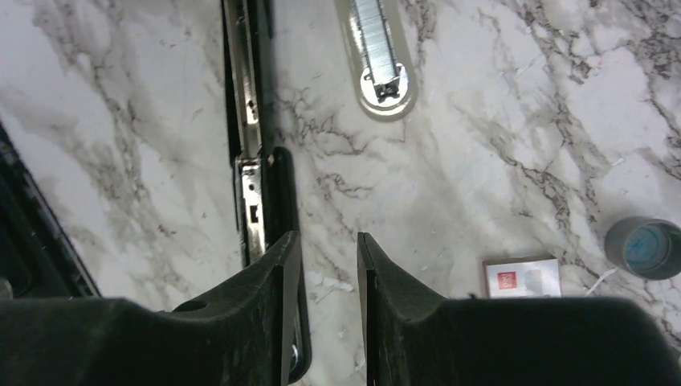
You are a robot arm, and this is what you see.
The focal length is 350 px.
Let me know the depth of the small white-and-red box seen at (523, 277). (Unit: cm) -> 19.7
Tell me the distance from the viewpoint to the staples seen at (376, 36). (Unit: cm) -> 21.3
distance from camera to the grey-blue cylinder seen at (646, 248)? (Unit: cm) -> 18.1
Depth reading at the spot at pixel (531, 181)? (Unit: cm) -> 20.3
